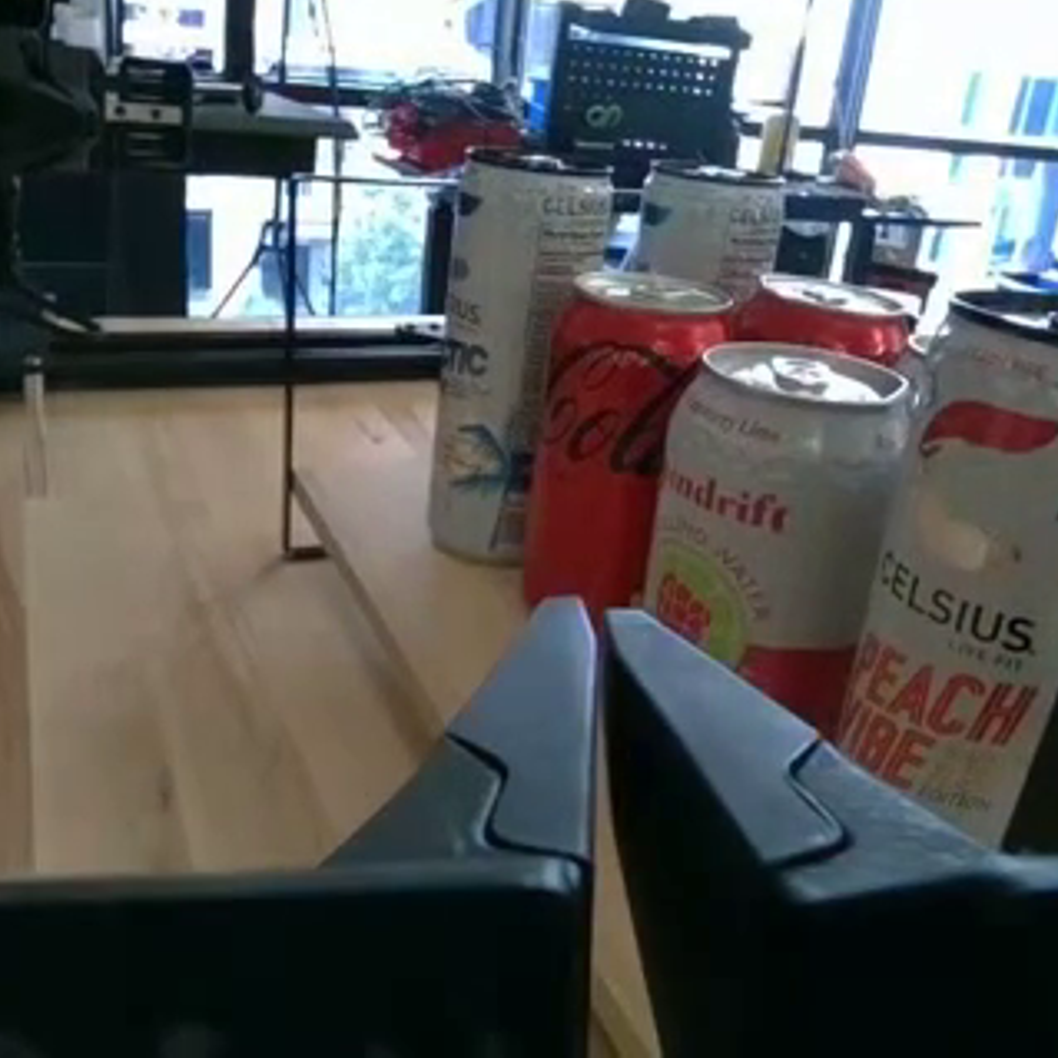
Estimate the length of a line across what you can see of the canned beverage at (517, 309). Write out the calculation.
True size ≈ 15.7 cm
Endpoints: (476, 560), (543, 157)
Size in pixels = √((543 − 476)² + (560 − 157)²) = 409 px
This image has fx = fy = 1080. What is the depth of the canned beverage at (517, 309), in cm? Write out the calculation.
Depth = focal length × true size / size in pixels = 1080 × 15.7 / 409 = 41.5 cm
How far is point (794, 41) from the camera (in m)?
3.927
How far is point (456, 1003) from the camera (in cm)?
3.5
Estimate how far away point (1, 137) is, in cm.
49.7
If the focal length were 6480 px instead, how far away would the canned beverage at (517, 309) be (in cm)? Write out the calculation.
Depth = focal length × true size / size in pixels = 6480 × 15.7 / 409 = 248.7 cm
